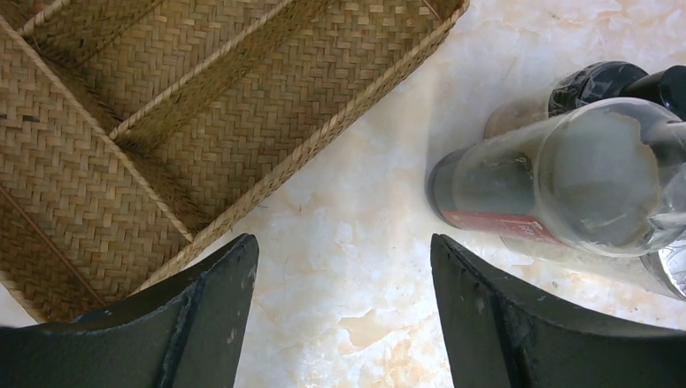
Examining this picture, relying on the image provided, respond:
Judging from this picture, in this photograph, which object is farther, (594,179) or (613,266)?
(613,266)

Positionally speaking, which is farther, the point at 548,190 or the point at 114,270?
the point at 114,270

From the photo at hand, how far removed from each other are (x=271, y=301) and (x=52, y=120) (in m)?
0.219

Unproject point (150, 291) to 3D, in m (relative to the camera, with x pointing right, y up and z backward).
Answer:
(-0.045, -0.022, -0.088)

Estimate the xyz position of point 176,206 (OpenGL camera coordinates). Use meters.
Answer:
(-0.112, -0.009, -0.257)

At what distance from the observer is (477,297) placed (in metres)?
0.098

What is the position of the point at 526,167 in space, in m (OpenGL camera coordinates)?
(0.083, 0.012, -0.172)

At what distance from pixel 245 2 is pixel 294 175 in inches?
5.71

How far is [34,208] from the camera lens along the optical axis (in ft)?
0.942

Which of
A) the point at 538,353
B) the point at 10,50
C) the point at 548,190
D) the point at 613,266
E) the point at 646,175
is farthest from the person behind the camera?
the point at 10,50

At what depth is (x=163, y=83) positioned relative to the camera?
0.298 meters

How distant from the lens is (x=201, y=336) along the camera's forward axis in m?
0.090

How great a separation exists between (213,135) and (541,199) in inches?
9.37

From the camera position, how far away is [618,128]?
0.136 meters

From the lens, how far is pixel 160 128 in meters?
0.275

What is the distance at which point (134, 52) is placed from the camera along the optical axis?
0.297 metres

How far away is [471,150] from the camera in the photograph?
25.5 cm

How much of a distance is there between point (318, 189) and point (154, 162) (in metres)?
0.127

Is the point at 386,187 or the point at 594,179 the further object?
the point at 386,187

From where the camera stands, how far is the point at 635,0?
33.6 centimetres

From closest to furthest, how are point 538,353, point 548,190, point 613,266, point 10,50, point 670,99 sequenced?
point 538,353, point 548,190, point 670,99, point 613,266, point 10,50

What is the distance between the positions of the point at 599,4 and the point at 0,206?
1.670ft

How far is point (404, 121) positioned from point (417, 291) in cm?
14.0
